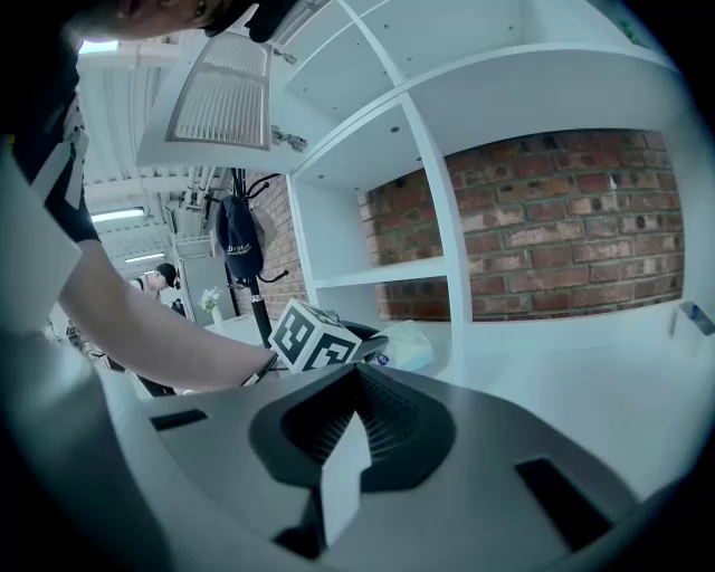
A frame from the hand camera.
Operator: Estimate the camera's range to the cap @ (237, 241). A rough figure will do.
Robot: 472 millimetres
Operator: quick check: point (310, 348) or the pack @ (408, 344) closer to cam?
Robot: point (310, 348)
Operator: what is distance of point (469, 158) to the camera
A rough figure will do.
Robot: 353 millimetres
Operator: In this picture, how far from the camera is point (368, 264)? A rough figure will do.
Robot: 512 millimetres
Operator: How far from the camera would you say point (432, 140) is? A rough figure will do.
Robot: 211 millimetres
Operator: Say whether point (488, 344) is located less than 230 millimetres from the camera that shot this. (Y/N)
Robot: N
